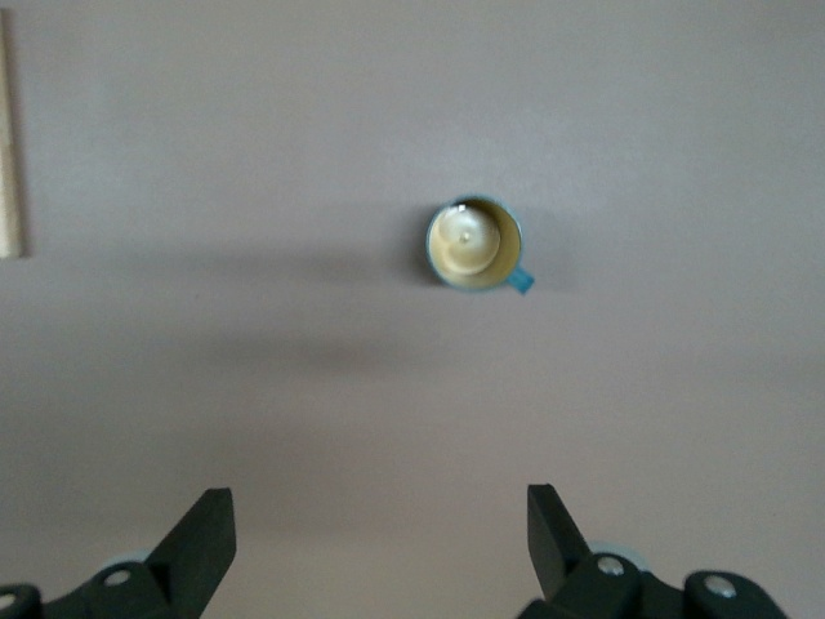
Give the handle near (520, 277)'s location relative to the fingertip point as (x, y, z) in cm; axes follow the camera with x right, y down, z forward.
(11.4, -9.3, 33.0)
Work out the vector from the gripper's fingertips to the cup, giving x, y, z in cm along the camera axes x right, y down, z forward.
(7.0, -13.7, 34.3)
